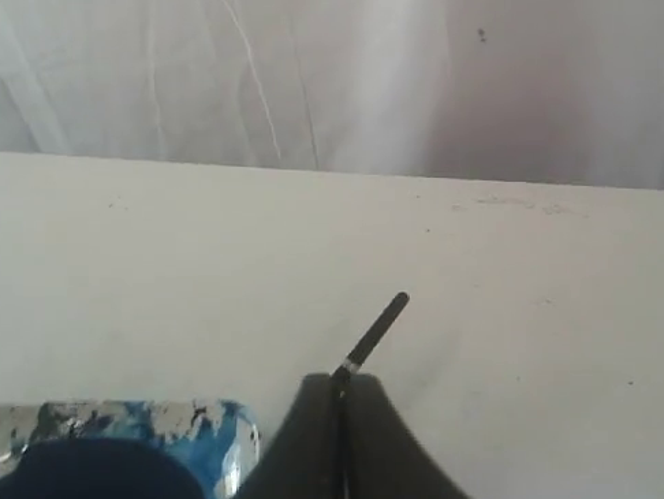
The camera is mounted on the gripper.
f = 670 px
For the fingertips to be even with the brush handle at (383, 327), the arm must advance 9.6 inches.
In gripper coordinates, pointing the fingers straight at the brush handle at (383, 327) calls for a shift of 1.3 inches to the right and 4.1 inches down.
